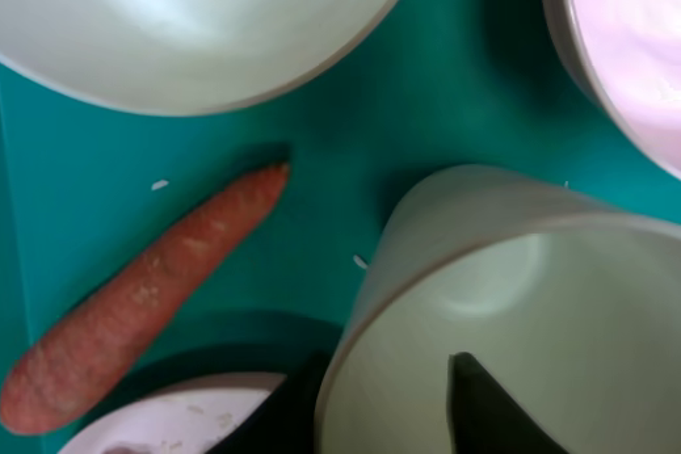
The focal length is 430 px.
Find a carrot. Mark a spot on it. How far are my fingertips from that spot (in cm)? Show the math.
Where the fingertips would meet: pixel (389, 369), depth ≈ 9.5 cm
Carrot: pixel (67, 373), depth ≈ 13.4 cm
Forward = object depth − fingertip depth = 13.4 − 9.5 = 3.9 cm
Right of the fingertips ≈ -10.3 cm
Down from the fingertips ≈ 1.6 cm
Total distance = √(forward² + right² + down²) = √(3.9² + (-10.3)² + 1.6²) = 11.1 cm
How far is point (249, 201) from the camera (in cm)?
12.9
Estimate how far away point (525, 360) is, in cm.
13.1
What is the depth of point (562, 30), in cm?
11.9
